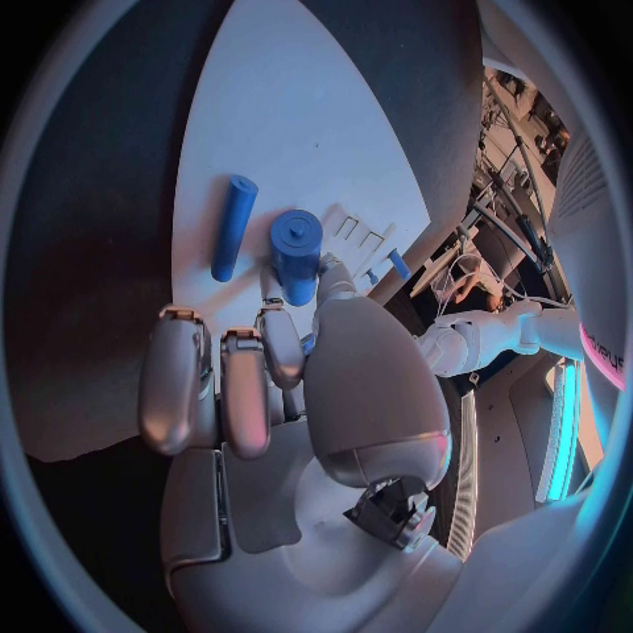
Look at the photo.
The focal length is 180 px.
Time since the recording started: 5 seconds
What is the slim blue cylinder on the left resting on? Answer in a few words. A white tabletop
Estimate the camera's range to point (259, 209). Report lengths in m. 0.095 m.
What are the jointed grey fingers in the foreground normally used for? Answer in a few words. Gripping and handling objects
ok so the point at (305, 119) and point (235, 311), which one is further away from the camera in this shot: Point (235, 311).
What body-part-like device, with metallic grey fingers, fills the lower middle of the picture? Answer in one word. Hand
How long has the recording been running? The recording has been running for 5 seconds.
